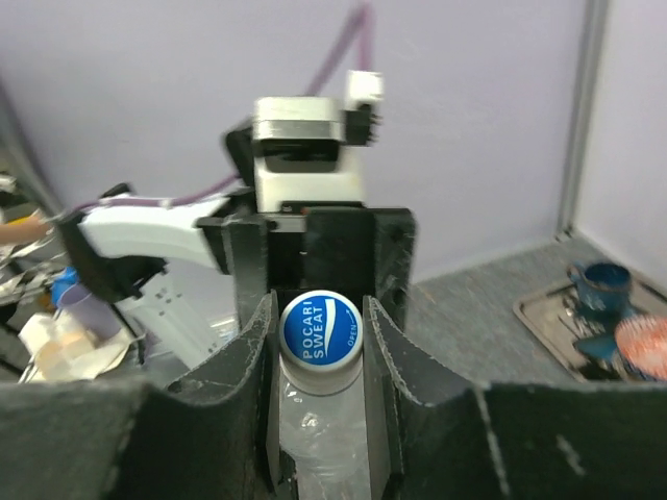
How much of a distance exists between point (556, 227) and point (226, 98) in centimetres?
80.7

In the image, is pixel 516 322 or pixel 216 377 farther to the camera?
pixel 516 322

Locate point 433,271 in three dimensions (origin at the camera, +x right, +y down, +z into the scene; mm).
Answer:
(230, 46, 924)

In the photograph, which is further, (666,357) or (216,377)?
(666,357)

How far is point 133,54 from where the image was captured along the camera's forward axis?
62.4 centimetres

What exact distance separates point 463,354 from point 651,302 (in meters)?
0.353

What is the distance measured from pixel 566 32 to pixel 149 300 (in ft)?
2.732

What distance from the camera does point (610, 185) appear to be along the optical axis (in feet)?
2.681

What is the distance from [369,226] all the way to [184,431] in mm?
187

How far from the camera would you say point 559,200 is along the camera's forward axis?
3.093 ft

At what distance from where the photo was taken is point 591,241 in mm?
895

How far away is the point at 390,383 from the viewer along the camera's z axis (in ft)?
0.249

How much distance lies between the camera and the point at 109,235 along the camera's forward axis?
0.427m

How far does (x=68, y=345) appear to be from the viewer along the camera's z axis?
0.842 metres

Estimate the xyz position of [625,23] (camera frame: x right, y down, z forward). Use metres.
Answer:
(0.500, -0.386, 0.686)

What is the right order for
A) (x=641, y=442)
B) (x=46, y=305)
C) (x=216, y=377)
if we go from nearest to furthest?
(x=641, y=442) < (x=216, y=377) < (x=46, y=305)

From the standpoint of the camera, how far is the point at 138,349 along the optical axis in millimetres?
880

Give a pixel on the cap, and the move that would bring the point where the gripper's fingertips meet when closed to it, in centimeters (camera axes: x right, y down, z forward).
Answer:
(321, 328), offset (-0.1, 0.5, -1.6)
